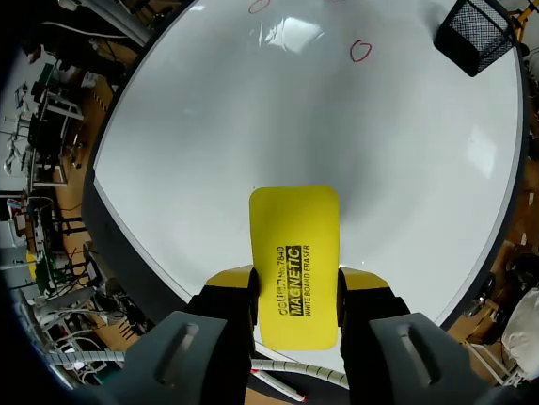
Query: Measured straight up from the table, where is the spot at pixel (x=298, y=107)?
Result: 0.000 m
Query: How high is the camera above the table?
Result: 0.177 m
